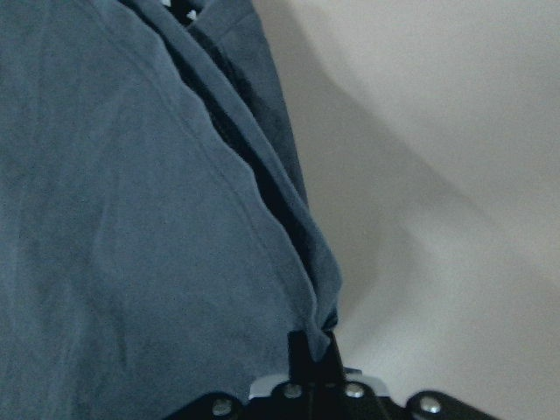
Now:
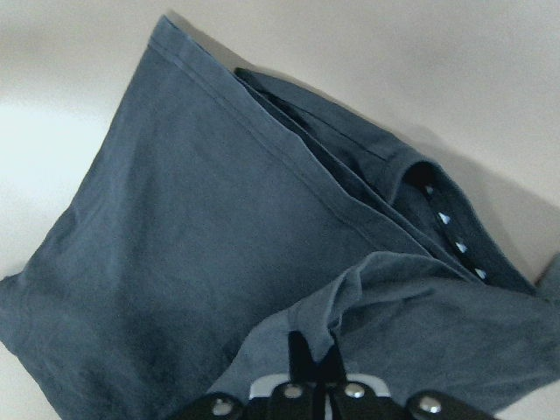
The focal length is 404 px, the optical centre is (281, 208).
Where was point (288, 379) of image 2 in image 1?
on the gripper
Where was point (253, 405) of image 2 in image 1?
on the gripper
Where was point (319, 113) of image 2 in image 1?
out of view
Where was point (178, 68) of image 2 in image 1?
out of view
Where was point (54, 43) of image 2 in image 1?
out of view
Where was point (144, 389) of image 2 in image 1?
out of view
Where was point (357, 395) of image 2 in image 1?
on the gripper
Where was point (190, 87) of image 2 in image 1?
out of view
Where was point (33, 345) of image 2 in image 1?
out of view
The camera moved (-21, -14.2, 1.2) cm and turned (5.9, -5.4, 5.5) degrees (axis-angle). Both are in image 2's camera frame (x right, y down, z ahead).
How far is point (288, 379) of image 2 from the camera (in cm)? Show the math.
Match in image 1: it moves with the camera, so can't triangulate
Estimated depth ≈ 11.9 cm
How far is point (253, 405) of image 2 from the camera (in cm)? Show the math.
Match in image 1: it moves with the camera, so can't triangulate
Estimated depth ≈ 10.6 cm
